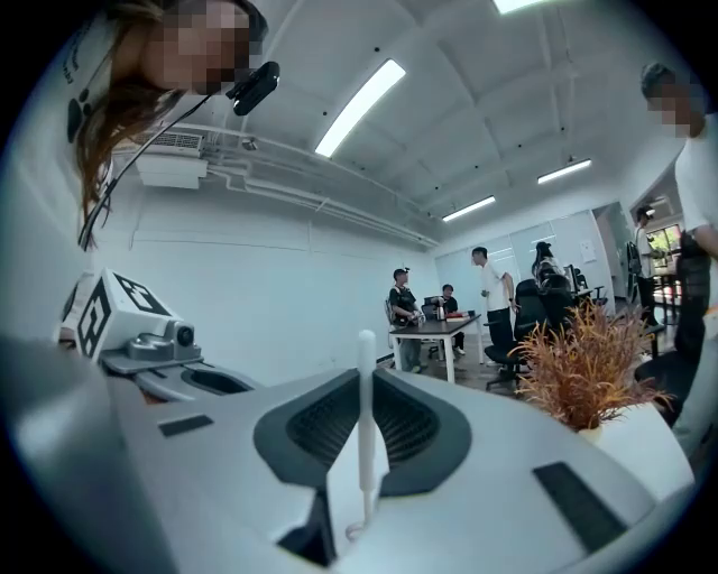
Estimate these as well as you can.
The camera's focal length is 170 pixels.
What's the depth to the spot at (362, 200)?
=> approx. 347.1 centimeters
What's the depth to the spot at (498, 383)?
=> approx. 149.3 centimeters
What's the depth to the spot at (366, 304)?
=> approx. 324.7 centimeters
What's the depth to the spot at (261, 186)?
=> approx. 185.8 centimeters
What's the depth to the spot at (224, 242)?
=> approx. 196.3 centimeters
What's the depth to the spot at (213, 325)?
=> approx. 174.0 centimeters
